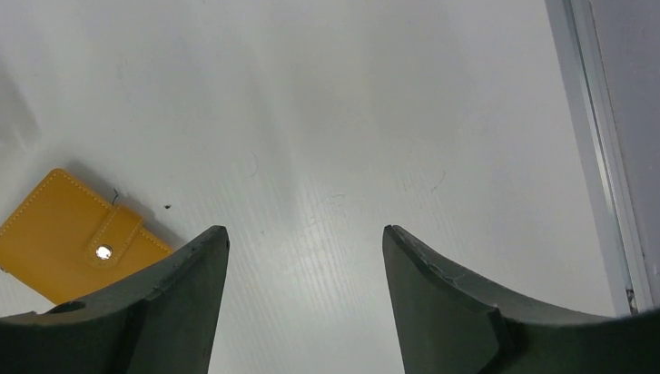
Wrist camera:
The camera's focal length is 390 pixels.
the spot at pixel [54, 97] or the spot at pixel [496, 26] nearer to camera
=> Looks like the spot at pixel [54, 97].
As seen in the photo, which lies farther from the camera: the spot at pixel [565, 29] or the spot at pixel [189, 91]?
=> The spot at pixel [565, 29].
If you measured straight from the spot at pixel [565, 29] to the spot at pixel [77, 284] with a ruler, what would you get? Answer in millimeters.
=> It's about 423 mm.
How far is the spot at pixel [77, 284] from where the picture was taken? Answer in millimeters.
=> It's 250 mm away.
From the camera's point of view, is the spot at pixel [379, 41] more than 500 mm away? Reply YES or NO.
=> NO
